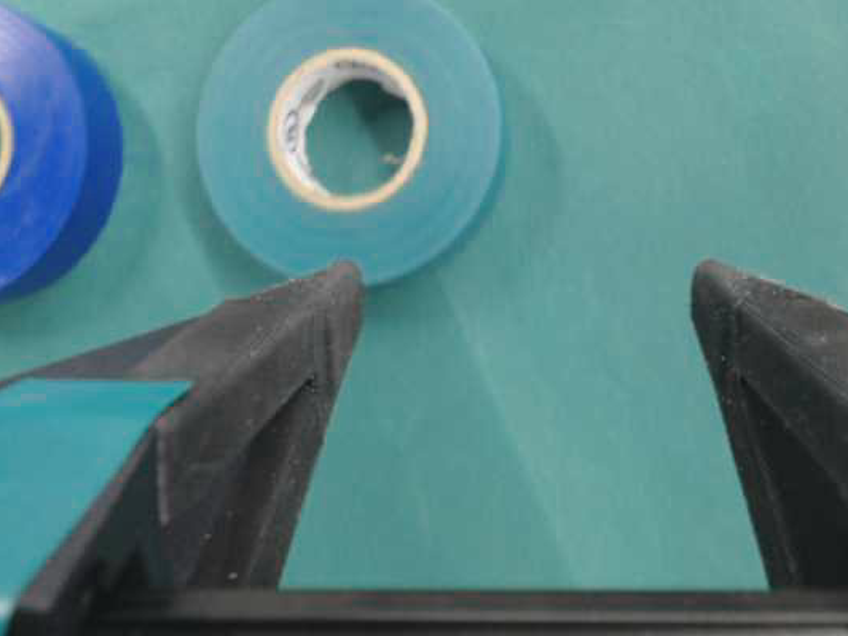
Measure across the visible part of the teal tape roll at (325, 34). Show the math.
Real span: about 7.1 cm
Edges: (199, 113), (499, 144)
Span in pixels = sqrt((499 - 199)^2 + (144 - 113)^2) = 302 px
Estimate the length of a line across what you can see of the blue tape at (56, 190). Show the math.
Real span: about 5.9 cm
Edges: (58, 37), (58, 276)
Span in pixels = 276 - 37 = 239 px
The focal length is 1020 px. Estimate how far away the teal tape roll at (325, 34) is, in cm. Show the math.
Depth = focal length * real span / span in pixels = 1020 * 7.1 / 302 = 24.0 cm
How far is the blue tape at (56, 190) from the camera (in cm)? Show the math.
Depth = focal length * real span / span in pixels = 1020 * 5.9 / 239 = 25.2 cm
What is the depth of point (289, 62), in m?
0.235
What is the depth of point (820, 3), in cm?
24.0
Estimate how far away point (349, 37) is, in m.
0.234
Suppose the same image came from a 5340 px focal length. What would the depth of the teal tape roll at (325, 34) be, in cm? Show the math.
Depth = focal length * real span / span in pixels = 5340 * 7.1 / 302 = 125.5 cm
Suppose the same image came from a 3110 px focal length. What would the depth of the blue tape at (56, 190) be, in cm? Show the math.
Depth = focal length * real span / span in pixels = 3110 * 5.9 / 239 = 76.8 cm
